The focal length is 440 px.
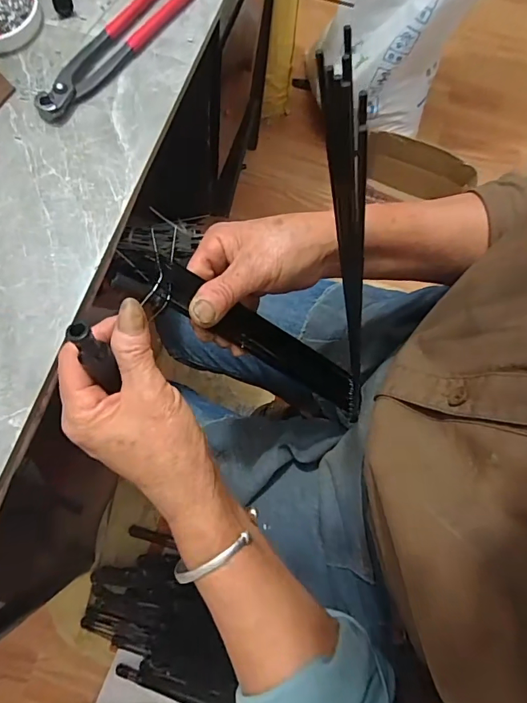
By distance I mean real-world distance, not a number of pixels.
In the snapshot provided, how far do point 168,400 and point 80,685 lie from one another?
1.000 meters

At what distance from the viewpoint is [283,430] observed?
0.496 m

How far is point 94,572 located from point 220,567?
82.1 centimetres

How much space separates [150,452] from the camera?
24.3 cm

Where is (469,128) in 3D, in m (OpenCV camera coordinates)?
(0.672, -0.755, 1.478)

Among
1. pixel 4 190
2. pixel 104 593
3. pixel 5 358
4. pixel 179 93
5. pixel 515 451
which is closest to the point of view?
pixel 515 451

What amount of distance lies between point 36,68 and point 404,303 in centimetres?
42.8

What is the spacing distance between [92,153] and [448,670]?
0.400 meters

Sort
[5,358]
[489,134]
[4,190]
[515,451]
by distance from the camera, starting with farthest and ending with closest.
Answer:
[489,134] > [4,190] > [5,358] > [515,451]

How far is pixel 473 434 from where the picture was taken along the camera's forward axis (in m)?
0.247

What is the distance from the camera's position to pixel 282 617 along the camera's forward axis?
0.844 ft

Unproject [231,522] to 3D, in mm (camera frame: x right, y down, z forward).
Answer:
(-21, 98, 265)

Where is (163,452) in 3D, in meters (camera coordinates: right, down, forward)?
(-0.058, 0.054, 0.246)

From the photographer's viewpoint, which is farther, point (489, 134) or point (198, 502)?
point (489, 134)

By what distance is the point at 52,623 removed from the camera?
3.085ft

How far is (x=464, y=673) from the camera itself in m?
0.160

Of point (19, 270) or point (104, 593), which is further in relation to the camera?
point (104, 593)

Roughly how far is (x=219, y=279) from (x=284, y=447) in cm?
23.1

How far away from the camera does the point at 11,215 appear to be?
13.27 inches

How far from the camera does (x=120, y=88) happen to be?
0.376 meters

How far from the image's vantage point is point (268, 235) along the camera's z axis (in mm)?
293

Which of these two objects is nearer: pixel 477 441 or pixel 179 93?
pixel 477 441

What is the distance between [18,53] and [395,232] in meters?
0.375
